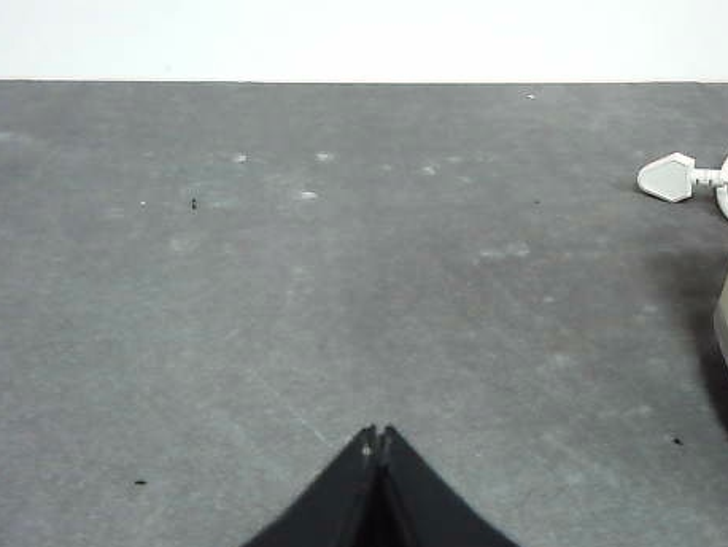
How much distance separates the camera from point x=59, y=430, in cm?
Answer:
29.5cm
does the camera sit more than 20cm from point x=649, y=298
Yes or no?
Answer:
Yes
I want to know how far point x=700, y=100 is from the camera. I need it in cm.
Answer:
70.9cm
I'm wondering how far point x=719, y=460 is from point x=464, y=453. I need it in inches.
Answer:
4.1in
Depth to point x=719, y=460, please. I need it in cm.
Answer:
29.1cm
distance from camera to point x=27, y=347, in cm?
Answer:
34.2cm
